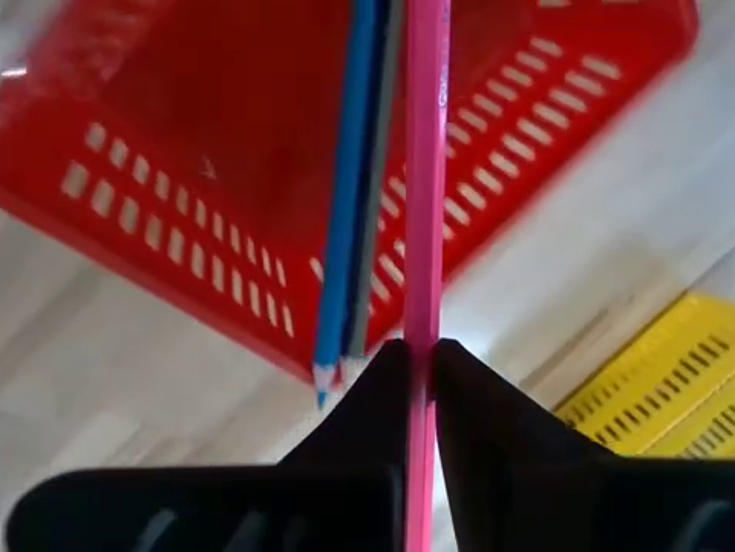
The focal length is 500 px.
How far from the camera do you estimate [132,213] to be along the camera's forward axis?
13.0cm

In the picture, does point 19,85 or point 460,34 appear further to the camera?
point 460,34

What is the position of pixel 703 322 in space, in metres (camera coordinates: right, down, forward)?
(0.196, 0.027, 0.282)

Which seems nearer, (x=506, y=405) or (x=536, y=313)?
(x=506, y=405)

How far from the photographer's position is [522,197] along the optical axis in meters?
0.155

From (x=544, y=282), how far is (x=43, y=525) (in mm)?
244

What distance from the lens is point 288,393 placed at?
0.745ft

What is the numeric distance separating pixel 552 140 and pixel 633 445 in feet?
0.651

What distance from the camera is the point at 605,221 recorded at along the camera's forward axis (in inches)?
9.61

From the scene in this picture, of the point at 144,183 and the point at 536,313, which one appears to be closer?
the point at 144,183

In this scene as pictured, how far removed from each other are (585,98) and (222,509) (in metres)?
0.158

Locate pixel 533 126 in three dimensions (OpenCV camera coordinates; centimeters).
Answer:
(5.4, -4.8, 16.0)

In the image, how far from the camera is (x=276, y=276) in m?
0.174

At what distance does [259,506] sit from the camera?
0.035 m

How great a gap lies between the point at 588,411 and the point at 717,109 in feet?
0.588

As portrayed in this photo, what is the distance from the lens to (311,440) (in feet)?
0.215

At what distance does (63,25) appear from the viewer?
0.131 metres
